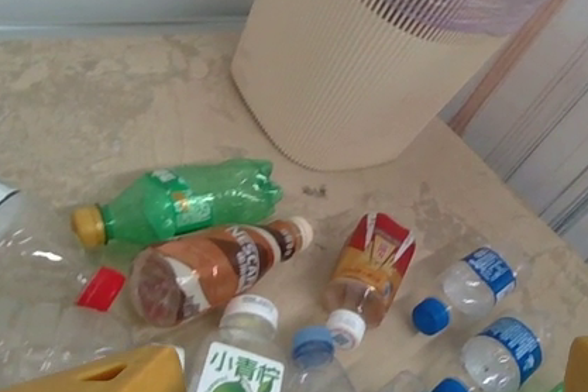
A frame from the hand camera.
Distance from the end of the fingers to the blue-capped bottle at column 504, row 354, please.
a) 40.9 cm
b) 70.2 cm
a)
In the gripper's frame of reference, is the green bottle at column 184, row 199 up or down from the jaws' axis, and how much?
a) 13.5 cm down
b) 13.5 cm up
a)
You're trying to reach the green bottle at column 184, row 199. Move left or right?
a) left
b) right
a)
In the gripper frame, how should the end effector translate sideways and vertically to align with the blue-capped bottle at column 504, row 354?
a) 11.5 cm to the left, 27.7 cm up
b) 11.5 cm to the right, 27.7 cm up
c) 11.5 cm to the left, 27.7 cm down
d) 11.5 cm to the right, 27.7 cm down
d)
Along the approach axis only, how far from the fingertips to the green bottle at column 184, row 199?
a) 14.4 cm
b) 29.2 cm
b)
